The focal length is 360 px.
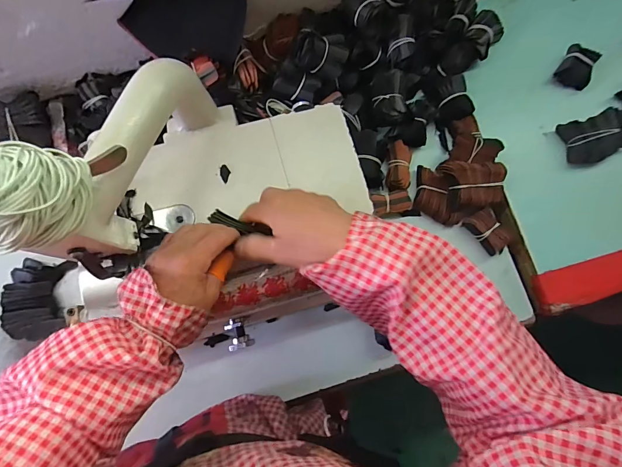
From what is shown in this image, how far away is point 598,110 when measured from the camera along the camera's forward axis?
1.854 feet

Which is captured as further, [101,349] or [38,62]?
[38,62]

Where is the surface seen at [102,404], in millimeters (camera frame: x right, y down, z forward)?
(-158, 129, 270)

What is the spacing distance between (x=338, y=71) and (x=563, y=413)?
48.8 centimetres

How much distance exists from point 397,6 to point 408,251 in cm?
42.5

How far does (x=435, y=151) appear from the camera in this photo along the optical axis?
583 mm

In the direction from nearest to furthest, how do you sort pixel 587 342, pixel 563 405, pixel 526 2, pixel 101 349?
pixel 563 405 → pixel 101 349 → pixel 526 2 → pixel 587 342

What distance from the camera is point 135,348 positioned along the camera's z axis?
29.2 cm

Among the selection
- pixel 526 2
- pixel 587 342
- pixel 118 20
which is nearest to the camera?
pixel 118 20

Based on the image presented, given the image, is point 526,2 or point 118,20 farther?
point 526,2

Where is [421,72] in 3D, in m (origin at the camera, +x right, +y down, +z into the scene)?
(0.172, -0.251, 0.556)

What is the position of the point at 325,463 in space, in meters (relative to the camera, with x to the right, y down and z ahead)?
(0.012, 0.191, 0.297)

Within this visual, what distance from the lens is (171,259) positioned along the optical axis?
1.056 ft

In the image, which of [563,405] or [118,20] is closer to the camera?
[563,405]

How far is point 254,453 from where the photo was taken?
1.054 feet

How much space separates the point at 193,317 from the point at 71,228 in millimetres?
123

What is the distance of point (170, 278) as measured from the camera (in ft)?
1.03

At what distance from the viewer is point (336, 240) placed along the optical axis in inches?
11.62

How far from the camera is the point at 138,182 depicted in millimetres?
417

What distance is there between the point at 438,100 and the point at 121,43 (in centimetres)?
48.4

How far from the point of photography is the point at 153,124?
1.076ft

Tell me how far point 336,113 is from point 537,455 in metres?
0.38

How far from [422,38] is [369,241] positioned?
0.42m
